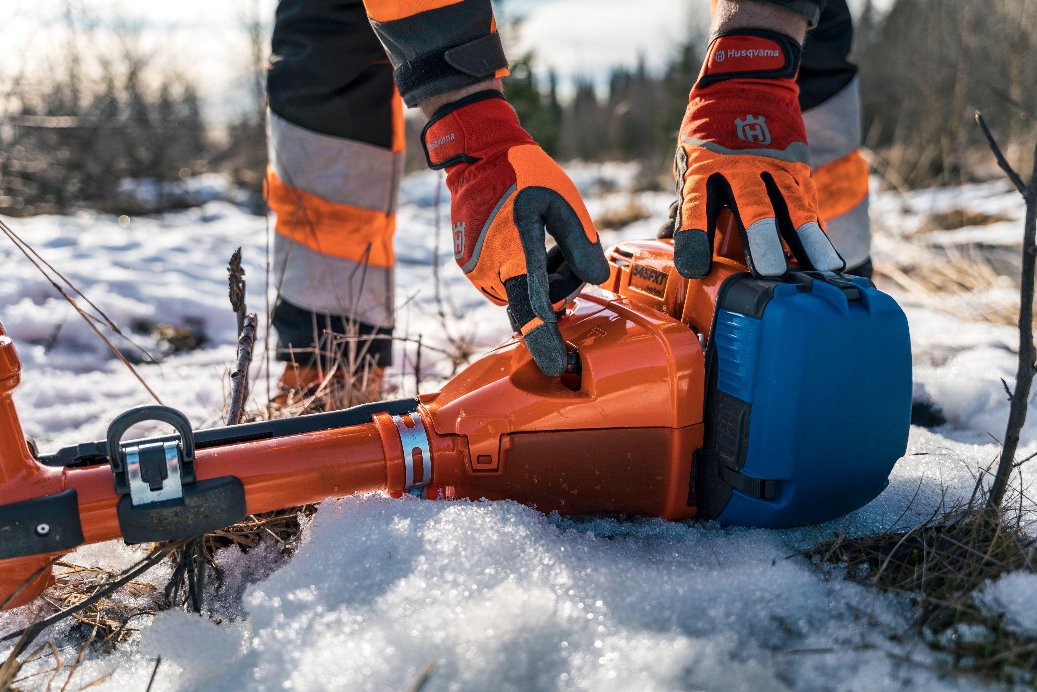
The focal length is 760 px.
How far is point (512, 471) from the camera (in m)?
0.57
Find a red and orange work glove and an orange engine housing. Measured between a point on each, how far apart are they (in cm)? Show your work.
Red and orange work glove: pixel (512, 217), depth ≈ 59.0 cm
Orange engine housing: pixel (608, 399), depth ≈ 56.2 cm
Gap across the image ≈ 15.6 cm
Depth gap = 59.0 - 56.2 = 2.8 cm
Total distance = sqrt(gap across the image^2 + depth gap^2) = sqrt(15.6^2 + 2.8^2) = 15.8 cm
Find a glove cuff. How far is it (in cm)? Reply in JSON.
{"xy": [471, 130], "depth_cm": 62.9}
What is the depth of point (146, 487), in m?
0.50
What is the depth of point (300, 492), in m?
0.54
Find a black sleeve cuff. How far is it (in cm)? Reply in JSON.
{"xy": [449, 68], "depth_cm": 63.2}
